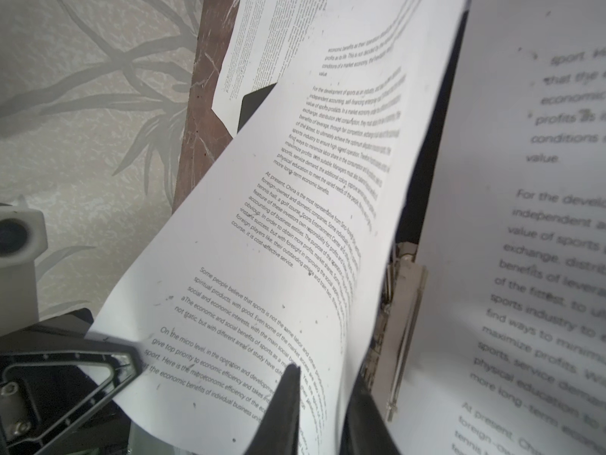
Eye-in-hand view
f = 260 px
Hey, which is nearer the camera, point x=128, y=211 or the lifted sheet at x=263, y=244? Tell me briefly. The lifted sheet at x=263, y=244.
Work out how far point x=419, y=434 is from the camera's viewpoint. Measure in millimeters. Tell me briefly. The depth is 116mm.
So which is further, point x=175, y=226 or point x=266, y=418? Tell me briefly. The more distant is point x=175, y=226.
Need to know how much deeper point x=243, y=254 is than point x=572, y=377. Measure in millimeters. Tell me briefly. by 72mm
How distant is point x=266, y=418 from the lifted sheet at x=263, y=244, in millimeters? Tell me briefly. Best guess: 92mm.
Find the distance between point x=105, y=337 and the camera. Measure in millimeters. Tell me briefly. It's about 156mm away.
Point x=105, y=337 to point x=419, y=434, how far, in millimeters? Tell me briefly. About 176mm apart.
